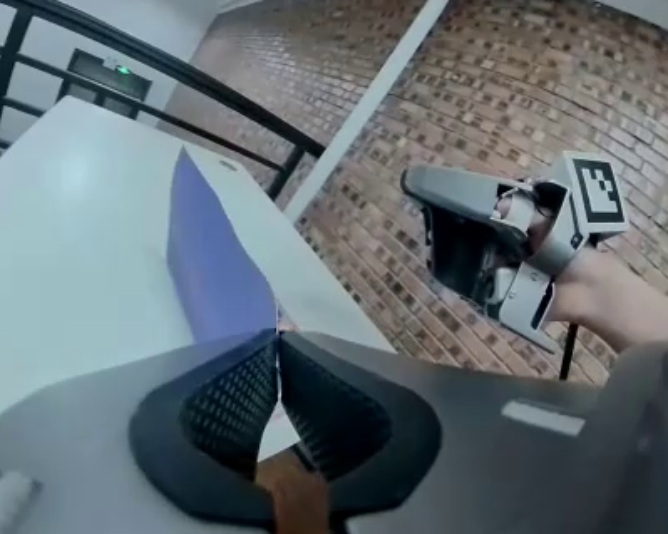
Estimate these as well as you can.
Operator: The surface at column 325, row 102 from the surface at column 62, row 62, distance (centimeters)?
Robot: roughly 568.9 cm
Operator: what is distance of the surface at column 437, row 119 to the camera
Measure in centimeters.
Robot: About 106.8 cm.
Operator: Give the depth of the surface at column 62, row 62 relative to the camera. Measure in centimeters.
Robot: Its depth is about 202.9 cm.
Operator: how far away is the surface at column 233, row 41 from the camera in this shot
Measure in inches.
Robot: Around 99.8 in.
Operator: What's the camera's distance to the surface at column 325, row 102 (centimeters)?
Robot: Estimated at 147.3 cm.
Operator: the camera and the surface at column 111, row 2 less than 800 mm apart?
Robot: no
